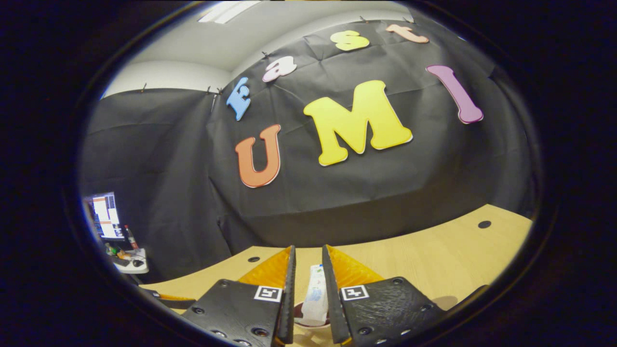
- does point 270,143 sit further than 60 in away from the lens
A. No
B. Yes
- A
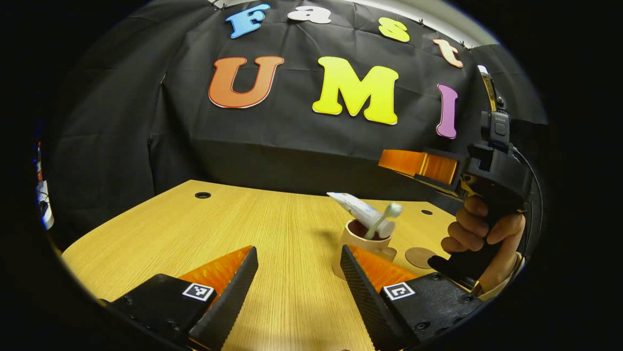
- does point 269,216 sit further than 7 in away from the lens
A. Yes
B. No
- A
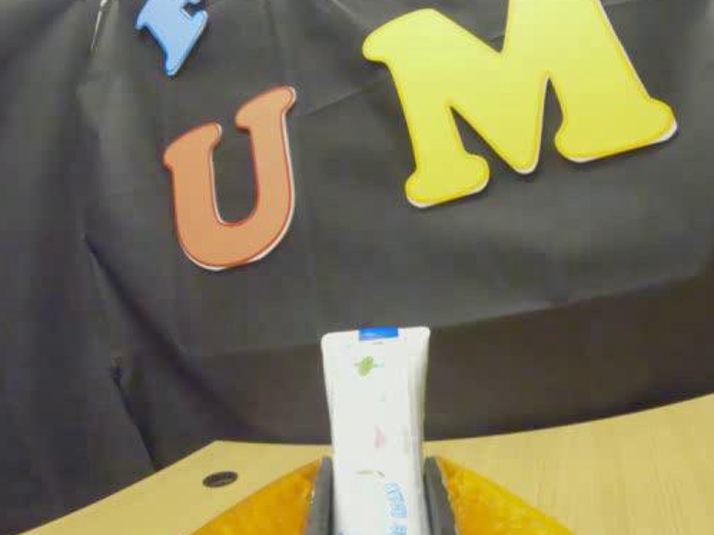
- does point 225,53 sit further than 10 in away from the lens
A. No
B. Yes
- B
